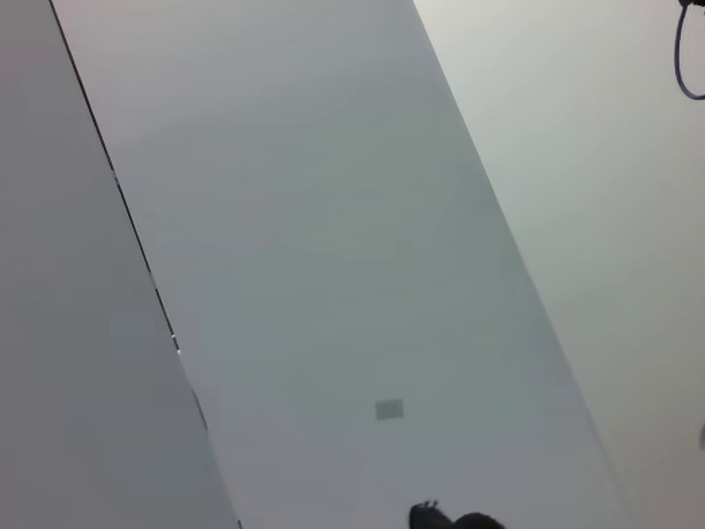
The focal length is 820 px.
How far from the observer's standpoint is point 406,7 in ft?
3.415

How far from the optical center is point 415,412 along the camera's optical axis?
3.228 ft

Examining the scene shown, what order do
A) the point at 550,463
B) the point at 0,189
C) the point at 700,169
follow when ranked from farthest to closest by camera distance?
the point at 700,169, the point at 550,463, the point at 0,189

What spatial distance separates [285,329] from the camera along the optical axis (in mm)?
994

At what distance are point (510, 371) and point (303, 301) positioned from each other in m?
0.260

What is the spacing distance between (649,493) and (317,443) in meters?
1.030

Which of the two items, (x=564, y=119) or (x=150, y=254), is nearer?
(x=150, y=254)

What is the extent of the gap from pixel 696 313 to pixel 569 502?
904 millimetres

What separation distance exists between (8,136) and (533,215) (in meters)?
1.236

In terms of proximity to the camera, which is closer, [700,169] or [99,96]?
[99,96]

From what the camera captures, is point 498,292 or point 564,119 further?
point 564,119

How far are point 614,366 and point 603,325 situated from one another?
0.288ft

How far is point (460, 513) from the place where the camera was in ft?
3.168

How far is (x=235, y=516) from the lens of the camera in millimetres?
966

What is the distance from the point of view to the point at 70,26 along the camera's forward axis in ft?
3.405

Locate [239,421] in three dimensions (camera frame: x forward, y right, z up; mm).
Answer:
(980, -136, -188)

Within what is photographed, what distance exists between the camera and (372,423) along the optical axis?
98.2cm

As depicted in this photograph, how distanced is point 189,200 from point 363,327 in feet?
0.874

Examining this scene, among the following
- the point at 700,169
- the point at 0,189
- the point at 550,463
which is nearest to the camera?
the point at 0,189

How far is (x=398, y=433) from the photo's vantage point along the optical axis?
3.218 feet

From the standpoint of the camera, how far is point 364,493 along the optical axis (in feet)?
3.192

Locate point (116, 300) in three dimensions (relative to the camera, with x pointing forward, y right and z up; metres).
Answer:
(0.899, -0.260, -0.040)

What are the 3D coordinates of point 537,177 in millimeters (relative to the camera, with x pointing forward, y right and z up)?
(1799, 399, 189)
